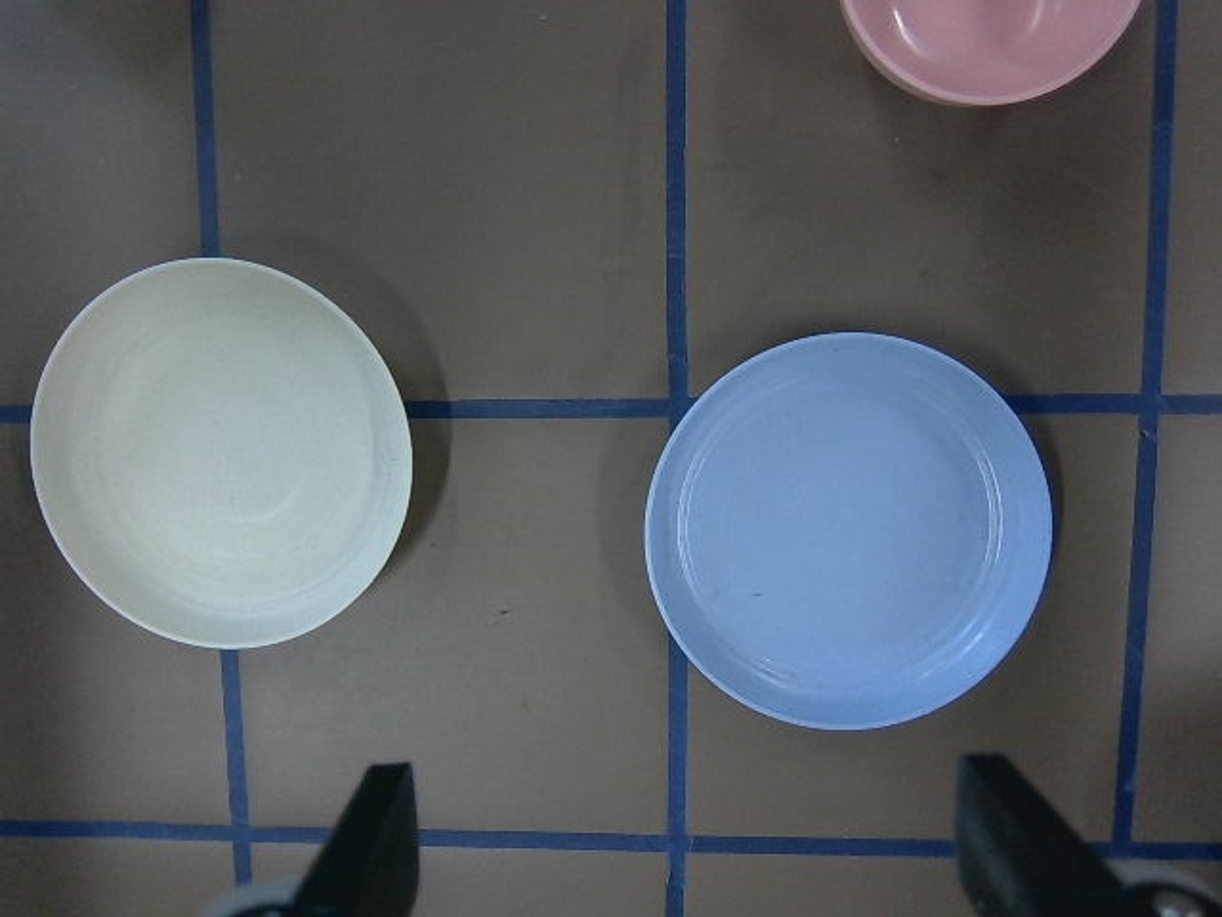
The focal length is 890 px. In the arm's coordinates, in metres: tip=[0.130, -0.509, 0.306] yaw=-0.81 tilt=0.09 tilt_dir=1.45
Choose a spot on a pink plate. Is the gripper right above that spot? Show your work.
Pink plate: at (961, 52)
Going straight down, the gripper lands at: (674, 545)
Offset right in the image ~ 0.145 m
Offset up in the image ~ 0.240 m
Image right, in the arm's axes = (cos(yaw), sin(yaw)) = (cos(-0.81), sin(-0.81)) = (0.689, -0.724)
Image up, in the arm's axes = (-sin(yaw), cos(yaw)) = (0.724, 0.689)
Move = offset right * image right + offset up * image up = 0.145 * (0.689, -0.724) + 0.240 * (0.724, 0.689) = (0.274, 0.060) m
New position = tip + move = (0.130, -0.509) + (0.274, 0.060) = (0.404, -0.449) m
Distance to move = sqrt(0.274**2 + 0.060**2) = 0.280 m
Lined up (within 0.02 m)? 0.280 >= 0.02, so no
